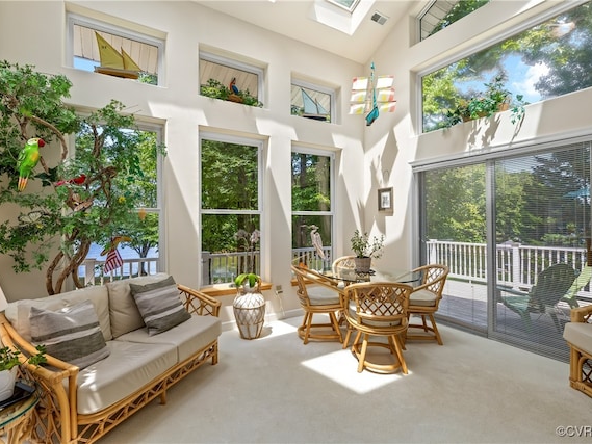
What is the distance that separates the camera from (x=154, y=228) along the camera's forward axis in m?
3.50

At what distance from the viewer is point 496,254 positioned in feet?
11.6

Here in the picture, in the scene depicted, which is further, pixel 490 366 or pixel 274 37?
pixel 274 37

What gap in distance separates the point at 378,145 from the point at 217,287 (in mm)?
3162

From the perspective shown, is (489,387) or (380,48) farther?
(380,48)

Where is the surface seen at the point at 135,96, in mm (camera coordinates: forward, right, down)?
(3296, -1701, -1335)

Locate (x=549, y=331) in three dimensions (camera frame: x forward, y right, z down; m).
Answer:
(3.11, 2.45, 1.06)

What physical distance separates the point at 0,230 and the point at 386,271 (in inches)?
142

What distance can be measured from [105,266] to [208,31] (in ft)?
9.56

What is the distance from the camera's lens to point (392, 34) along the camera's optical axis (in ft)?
15.2

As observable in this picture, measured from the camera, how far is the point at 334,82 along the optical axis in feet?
15.8

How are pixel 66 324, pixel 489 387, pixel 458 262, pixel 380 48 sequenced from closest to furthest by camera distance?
1. pixel 66 324
2. pixel 489 387
3. pixel 458 262
4. pixel 380 48

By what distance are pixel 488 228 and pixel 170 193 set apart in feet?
11.8

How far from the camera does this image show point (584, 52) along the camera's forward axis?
2.95 metres

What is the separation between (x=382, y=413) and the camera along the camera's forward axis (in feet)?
7.07

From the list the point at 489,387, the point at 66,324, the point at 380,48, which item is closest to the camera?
the point at 66,324

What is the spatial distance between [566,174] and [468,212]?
976 mm

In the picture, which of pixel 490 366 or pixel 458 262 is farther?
pixel 458 262

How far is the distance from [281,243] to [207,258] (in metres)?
1.00

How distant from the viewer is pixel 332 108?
197 inches

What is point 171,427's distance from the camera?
6.50 ft

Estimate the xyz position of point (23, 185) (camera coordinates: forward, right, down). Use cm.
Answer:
(235, -208, -28)

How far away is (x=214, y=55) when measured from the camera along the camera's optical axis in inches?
154
